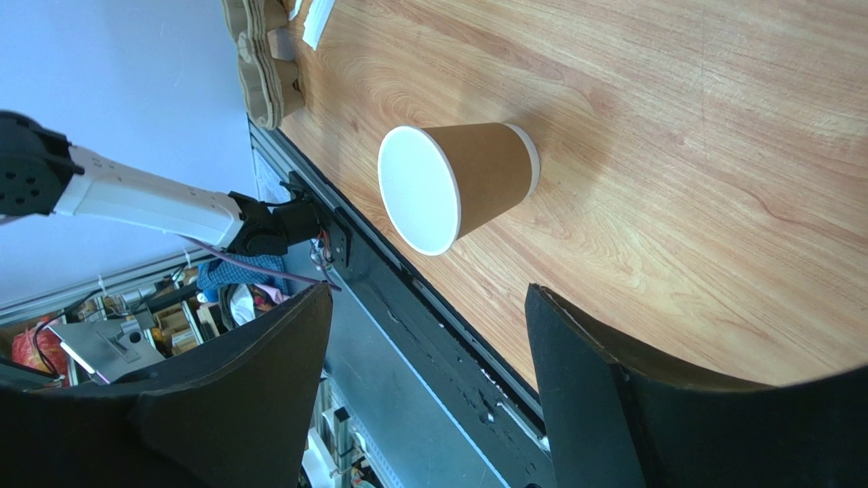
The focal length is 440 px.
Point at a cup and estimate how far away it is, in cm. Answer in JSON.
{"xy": [456, 170], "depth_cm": 25.9}
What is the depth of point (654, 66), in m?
0.23
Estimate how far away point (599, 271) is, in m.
0.31
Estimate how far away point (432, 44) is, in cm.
37.1
